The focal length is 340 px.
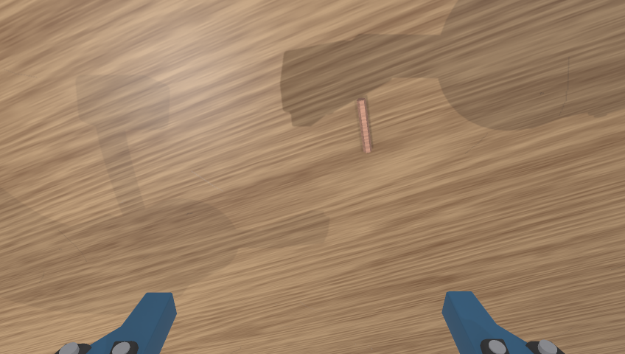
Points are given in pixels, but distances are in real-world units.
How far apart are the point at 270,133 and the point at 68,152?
0.412 ft

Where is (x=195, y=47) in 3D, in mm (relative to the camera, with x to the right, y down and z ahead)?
(-60, -66, 175)

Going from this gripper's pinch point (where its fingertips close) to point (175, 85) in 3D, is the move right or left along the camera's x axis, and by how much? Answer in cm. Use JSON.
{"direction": "left", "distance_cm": 7.4}

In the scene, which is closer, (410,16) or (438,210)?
(410,16)

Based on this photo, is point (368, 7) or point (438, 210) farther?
point (438, 210)

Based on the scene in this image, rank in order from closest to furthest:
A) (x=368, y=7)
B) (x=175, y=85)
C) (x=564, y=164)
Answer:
1. (x=368, y=7)
2. (x=175, y=85)
3. (x=564, y=164)

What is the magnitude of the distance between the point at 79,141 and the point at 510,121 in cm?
25.6

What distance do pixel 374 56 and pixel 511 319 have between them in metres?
0.272

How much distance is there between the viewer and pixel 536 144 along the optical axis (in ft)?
0.676

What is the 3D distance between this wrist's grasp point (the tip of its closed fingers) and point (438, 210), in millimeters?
142

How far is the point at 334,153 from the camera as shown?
8.26 inches

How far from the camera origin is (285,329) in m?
0.314

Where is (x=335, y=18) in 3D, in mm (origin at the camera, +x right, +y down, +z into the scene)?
(11, -78, 167)

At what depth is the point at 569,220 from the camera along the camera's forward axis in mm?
240

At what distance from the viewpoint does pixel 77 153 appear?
8.26 inches

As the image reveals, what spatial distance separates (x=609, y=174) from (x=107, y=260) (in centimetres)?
35.7

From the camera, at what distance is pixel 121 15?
16.7 centimetres

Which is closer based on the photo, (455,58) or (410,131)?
(455,58)

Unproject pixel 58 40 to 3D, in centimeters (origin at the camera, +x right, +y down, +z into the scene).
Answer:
(-12.9, -6.9, 17.3)

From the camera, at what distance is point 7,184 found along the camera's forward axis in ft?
0.733

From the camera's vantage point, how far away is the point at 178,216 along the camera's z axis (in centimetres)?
23.8

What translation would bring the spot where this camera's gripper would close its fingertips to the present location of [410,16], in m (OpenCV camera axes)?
(0.049, -0.125, 0.041)

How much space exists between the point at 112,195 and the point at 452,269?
254mm

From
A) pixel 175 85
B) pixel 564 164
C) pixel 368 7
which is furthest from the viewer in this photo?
pixel 564 164

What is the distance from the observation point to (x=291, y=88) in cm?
18.7

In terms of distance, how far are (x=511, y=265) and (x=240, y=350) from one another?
25.6 cm
